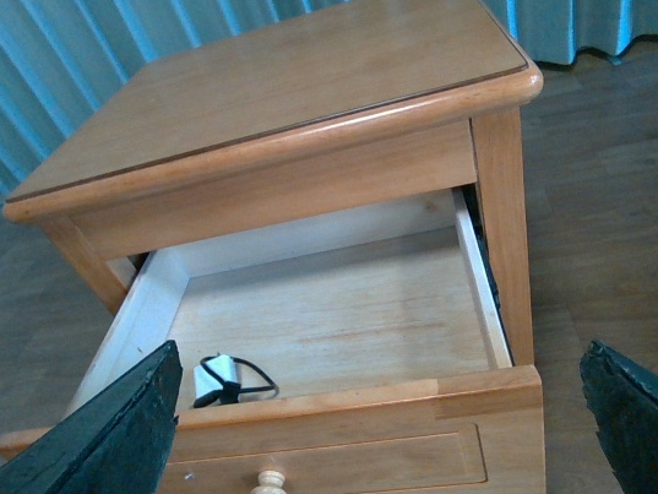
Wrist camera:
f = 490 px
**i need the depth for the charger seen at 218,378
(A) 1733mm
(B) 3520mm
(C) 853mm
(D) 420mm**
(D)

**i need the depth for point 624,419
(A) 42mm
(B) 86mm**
(B)

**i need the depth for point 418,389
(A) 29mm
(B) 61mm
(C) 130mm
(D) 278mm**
(D)

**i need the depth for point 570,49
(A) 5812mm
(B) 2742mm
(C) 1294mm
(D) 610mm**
(C)

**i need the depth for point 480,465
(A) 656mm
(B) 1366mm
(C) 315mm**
(C)

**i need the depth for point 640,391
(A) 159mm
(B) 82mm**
(B)

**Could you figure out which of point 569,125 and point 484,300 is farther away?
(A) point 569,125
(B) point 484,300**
(A)

